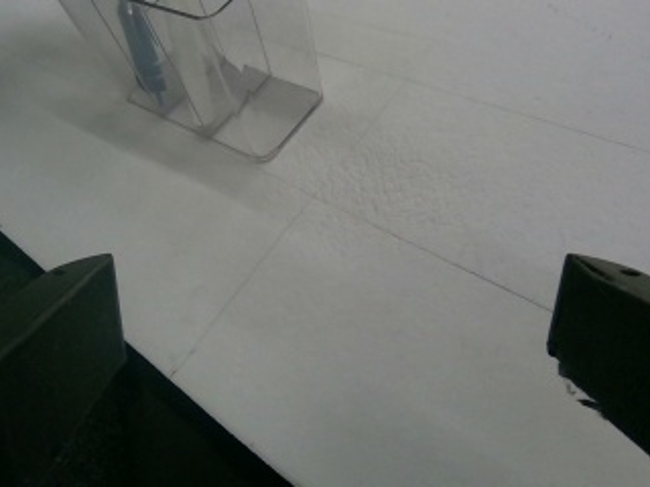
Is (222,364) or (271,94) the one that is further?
(271,94)

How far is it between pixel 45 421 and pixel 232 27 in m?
0.158

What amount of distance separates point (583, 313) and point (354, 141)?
166 mm

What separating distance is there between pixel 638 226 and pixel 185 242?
202mm

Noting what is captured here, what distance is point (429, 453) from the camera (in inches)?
6.20

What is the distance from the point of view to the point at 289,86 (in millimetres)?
224

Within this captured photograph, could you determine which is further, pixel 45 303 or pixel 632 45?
pixel 632 45

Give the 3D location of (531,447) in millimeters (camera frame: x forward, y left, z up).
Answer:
(155, -70, -70)

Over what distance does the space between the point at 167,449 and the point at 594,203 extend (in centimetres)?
20.8

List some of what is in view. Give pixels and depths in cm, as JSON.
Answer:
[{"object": "organizer", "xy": [196, 65], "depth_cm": 19.1}]

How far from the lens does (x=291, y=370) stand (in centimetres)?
17.9

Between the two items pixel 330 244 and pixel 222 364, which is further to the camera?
pixel 330 244

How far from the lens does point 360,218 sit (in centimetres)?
21.0

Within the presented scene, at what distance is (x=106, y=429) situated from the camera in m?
0.199

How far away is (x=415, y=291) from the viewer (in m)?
0.188

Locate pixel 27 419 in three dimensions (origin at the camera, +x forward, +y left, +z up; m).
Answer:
(0.058, 0.041, -0.025)

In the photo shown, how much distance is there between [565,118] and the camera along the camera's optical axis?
0.732 feet

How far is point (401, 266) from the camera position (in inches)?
7.68
